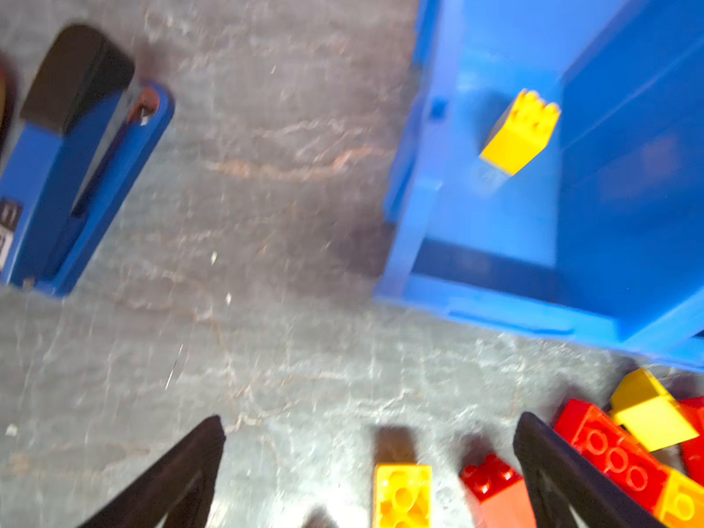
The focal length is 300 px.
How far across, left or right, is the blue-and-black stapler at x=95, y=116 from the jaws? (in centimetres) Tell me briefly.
Approximately 16.0 centimetres to the left.
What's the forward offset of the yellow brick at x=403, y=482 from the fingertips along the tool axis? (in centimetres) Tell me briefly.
Close to 4.1 centimetres.
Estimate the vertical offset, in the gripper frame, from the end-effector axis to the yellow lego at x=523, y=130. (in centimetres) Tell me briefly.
You'd move 7.1 centimetres up.
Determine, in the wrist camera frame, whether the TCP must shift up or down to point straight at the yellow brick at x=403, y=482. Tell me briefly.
Go down to aim at the yellow brick at x=403, y=482.
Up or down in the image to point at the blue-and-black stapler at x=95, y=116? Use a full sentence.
It has to go up to point at the blue-and-black stapler at x=95, y=116.
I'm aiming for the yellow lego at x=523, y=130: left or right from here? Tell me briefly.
Going by the photo, right.
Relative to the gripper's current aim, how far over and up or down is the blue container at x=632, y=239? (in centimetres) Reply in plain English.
15.6 centimetres to the right and 2.1 centimetres up in the gripper frame.
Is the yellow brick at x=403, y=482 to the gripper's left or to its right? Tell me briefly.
Pretty sure it's right.
